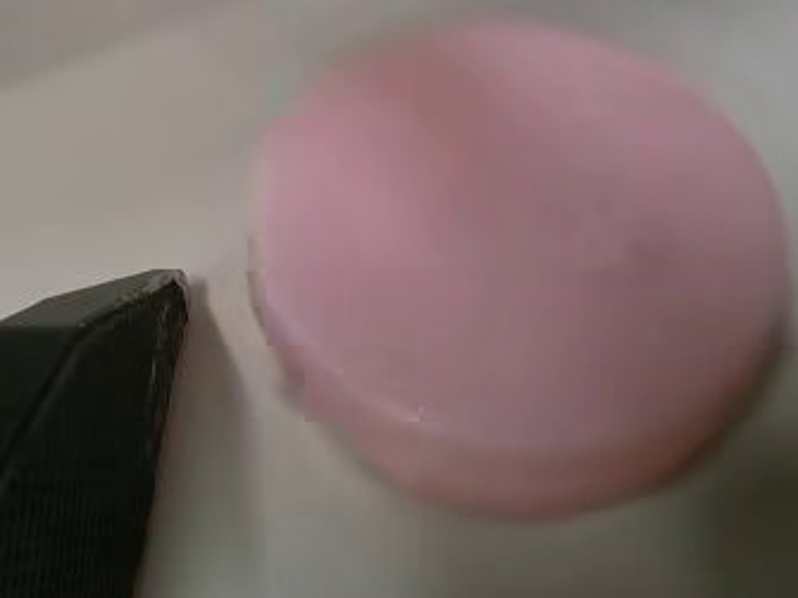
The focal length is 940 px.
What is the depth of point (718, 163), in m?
0.09
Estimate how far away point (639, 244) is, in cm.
9.0
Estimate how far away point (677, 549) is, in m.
0.09
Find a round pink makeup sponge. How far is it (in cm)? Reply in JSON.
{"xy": [520, 263], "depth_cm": 8.8}
